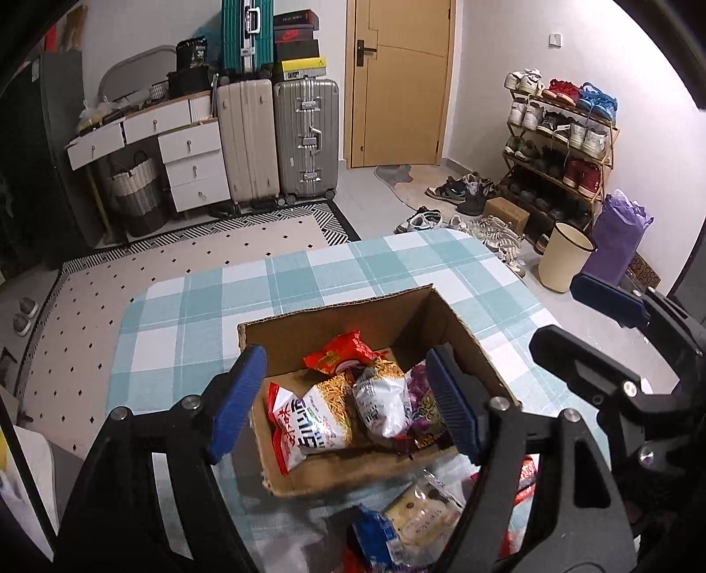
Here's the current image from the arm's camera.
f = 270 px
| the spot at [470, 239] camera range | 0.526 m |
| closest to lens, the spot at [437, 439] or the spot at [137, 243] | the spot at [437, 439] |
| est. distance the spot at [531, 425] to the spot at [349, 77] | 2.127 m |
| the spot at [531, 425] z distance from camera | 0.062 m |
